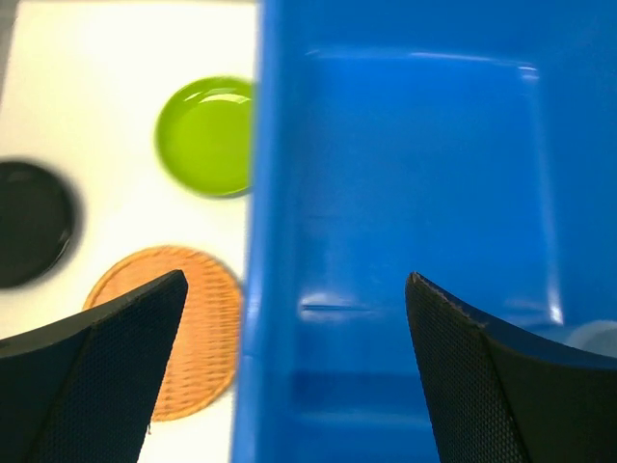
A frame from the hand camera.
Q1. Tell me the sideways distance I'd have to cover to line up with the lime-green plate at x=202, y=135. Don't use digits.
A1. Left: twelve centimetres

Q2. The lime-green plate: how far in front of the fingers, along the direction the hand points? Don't use digits.
A2. Thirty centimetres

